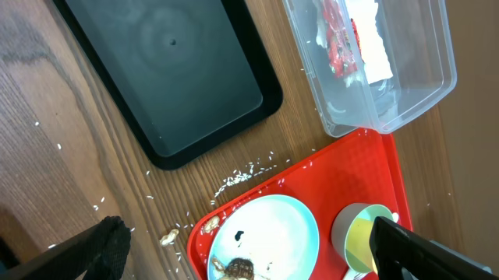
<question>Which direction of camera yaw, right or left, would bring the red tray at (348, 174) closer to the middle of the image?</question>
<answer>right</answer>
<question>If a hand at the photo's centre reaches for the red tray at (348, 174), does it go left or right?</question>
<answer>right</answer>
